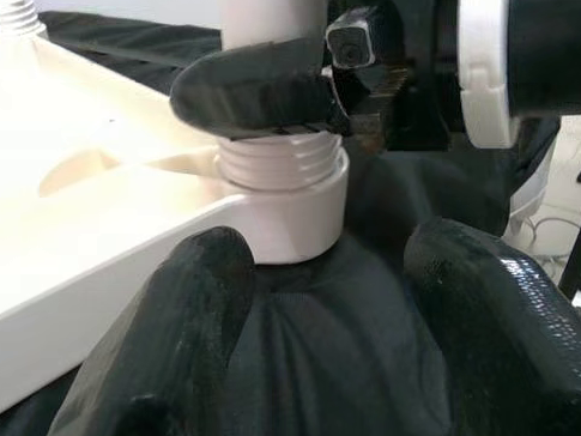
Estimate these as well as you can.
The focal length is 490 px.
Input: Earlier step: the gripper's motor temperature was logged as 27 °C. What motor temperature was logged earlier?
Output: 27 °C
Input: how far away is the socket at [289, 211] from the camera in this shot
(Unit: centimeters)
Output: 16.8
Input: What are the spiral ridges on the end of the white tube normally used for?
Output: They let the tube be screwed into another part.
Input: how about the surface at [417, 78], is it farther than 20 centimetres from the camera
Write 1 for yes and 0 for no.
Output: 0
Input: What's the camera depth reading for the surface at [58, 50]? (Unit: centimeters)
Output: 30.6
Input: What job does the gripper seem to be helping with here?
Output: It seems to be fitting a white tube into the corner of a white plastic piece.
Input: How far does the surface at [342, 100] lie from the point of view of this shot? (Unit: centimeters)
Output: 11.8
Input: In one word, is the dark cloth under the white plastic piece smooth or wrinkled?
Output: Wrinkled
